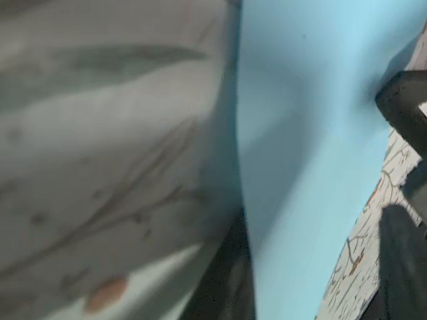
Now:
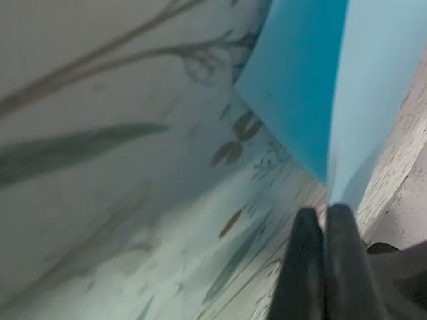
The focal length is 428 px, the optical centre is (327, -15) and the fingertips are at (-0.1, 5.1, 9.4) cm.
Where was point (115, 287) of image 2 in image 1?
[173, 238]
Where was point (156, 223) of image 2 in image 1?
[206, 170]
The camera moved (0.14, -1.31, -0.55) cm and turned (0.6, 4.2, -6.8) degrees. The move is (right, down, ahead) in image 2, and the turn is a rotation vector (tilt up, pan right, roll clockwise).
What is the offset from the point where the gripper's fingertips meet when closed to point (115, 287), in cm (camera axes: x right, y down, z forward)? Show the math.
Match in image 1: (173, 238)
Lens distortion: small
Without the rotation = (173, 238) rotated by (-0.6, -4.2, 6.8) degrees = (105, 230)
Shift in y = 230 − 287 = -57 px
Pixels from centre = 230 − (-15) = 245 px
Depth = (focal length × move down − pixels from centre × move ahead) / shift = (428 × (-1.31) − 245 × (-0.55)) / (-57) = (-560.68 − (-134.75)) / (-57) = -425.93 / (-57) = 7.5 cm
Right of the camera ≈ -3.7 cm
Down from the camera ≈ 5.0 cm
From the fingertips = (right, down, depth) − fingertips = (-3.7, 5.0, 7.5) − (-0.1, 5.1, 9.4) = (-3.6, -0.1, -1.9) cm
Between the fingers? maybe
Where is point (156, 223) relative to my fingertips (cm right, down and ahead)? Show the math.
Match in image 1: (206, 170)
Lens distortion: small
Without the rotation = (206, 170) rotated by (-0.6, -4.2, 6.8) degrees = (149, 162)
Shift in y = 162 − 223 = -61 px
Pixels from centre = 162 − (-15) = 177 px
Depth = (focal length × move down − pixels from centre × move ahead) / shift = (428 × (-1.31) − 177 × (-0.55)) / (-61) = (-560.68 − (-97.35)) / (-61) = -463.33 / (-61) = 7.6 cm
Right of the camera ≈ -3.0 cm
Down from the camera ≈ 4.0 cm
From the fingertips = (right, down, depth) − fingertips = (-3.0, 4.0, 7.6) − (-0.1, 5.1, 9.4) = (-2.9, -1.1, -1.8) cm
Between the fingers? maybe
